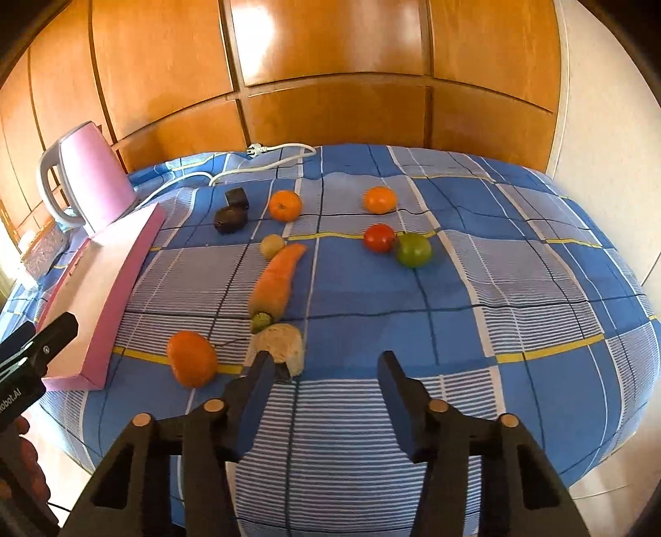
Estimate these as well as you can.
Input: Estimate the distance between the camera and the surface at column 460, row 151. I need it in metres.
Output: 0.466 m, roughly.
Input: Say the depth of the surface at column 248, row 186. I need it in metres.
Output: 0.363 m.
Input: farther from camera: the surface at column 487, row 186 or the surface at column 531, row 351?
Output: The surface at column 487, row 186 is the more distant one.
